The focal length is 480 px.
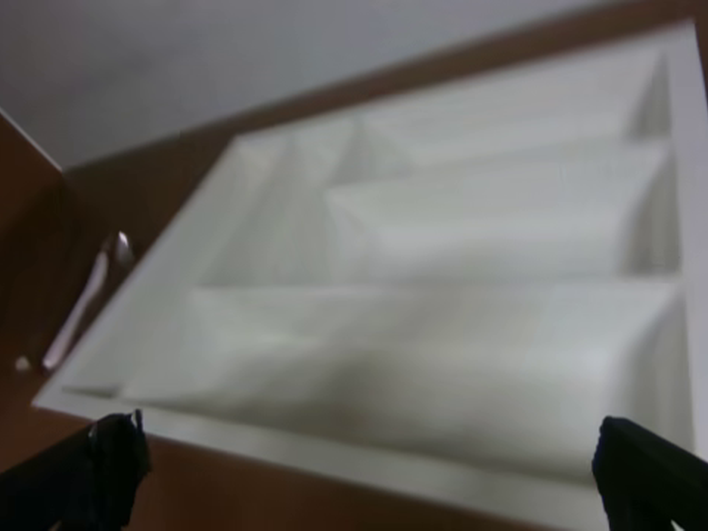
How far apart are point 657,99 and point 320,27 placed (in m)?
0.447

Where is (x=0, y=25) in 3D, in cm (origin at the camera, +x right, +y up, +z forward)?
(-56.5, 38.4, 77.0)

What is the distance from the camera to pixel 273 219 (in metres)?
0.452

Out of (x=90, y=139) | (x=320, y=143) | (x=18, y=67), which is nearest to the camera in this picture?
(x=320, y=143)

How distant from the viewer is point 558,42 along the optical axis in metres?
0.482

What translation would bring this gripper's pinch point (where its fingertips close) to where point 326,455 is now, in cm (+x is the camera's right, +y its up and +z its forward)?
(-1.4, -5.4, 12.8)

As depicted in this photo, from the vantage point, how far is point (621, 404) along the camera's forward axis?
22.7 cm

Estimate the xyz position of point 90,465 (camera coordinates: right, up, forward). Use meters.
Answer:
(-0.043, -0.033, 0.079)

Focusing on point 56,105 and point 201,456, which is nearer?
point 201,456

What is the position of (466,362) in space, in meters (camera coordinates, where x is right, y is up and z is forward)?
(0.066, -0.057, 0.279)

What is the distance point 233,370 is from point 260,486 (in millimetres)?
98

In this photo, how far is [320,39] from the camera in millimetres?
635

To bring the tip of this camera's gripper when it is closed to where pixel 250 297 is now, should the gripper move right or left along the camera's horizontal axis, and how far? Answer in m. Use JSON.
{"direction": "left", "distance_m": 0.076}

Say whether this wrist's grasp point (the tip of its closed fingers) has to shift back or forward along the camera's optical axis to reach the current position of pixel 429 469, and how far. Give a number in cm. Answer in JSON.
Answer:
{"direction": "forward", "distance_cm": 10.2}

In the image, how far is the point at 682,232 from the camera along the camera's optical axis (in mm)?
218

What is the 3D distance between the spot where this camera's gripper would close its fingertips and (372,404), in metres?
0.200

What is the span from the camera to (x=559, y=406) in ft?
0.788

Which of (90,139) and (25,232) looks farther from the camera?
(90,139)

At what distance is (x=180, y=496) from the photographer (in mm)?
309

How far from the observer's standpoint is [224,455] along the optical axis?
0.256 meters

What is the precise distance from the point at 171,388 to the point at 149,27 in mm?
574

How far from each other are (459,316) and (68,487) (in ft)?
0.732

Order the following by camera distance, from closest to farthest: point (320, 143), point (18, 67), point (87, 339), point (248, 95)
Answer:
point (87, 339) → point (320, 143) → point (248, 95) → point (18, 67)

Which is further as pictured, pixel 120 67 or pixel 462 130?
pixel 120 67

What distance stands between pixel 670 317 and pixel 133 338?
393 mm

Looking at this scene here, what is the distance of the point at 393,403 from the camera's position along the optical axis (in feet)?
0.928

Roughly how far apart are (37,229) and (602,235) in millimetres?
869
